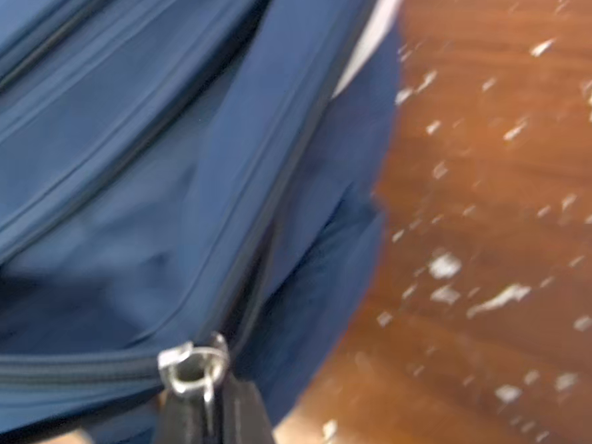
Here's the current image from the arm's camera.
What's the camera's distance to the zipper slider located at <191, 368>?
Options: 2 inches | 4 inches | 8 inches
4 inches
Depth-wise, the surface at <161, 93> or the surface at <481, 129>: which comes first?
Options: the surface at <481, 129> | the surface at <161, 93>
the surface at <161, 93>
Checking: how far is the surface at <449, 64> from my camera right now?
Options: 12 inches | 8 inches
8 inches
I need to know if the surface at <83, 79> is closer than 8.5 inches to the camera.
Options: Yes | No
Yes
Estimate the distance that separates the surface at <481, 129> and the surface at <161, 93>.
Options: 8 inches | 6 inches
6 inches
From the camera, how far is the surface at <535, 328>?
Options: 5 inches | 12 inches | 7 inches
7 inches
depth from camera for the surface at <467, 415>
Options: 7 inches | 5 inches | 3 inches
7 inches
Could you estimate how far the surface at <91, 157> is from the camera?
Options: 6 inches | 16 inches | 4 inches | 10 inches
4 inches
